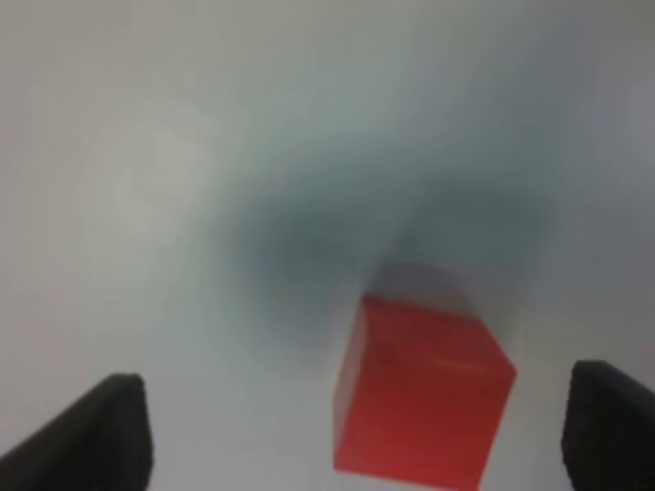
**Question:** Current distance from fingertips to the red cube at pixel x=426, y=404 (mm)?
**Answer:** The distance separating the red cube at pixel x=426, y=404 from the fingertips is 46 millimeters.

